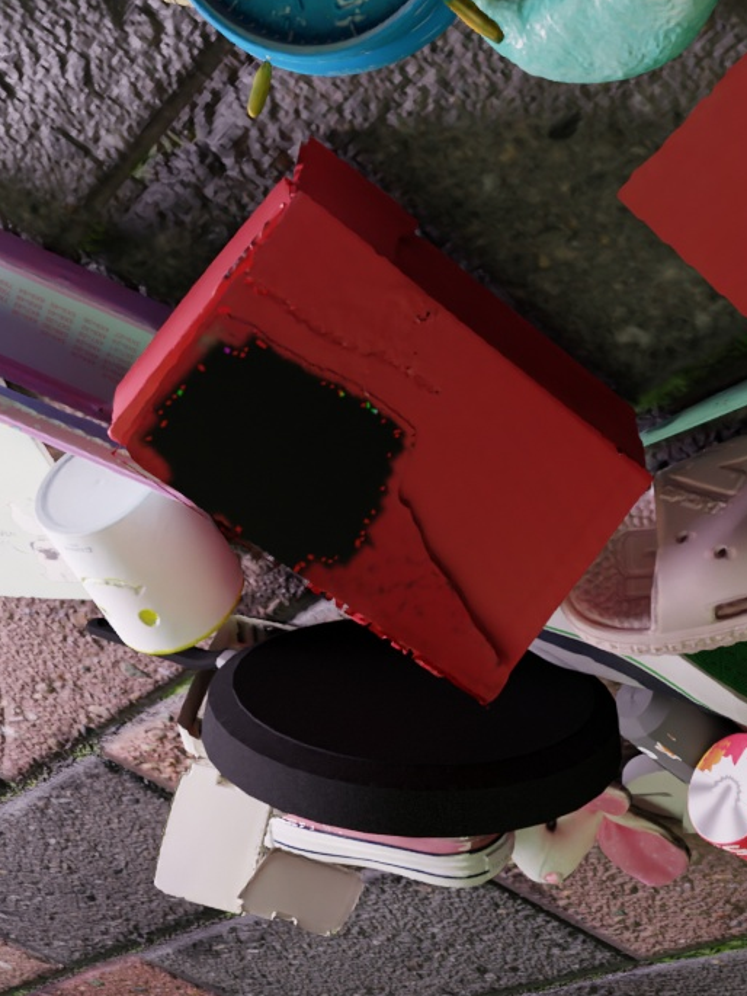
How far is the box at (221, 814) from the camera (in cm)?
81.6
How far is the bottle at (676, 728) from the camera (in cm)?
82.2
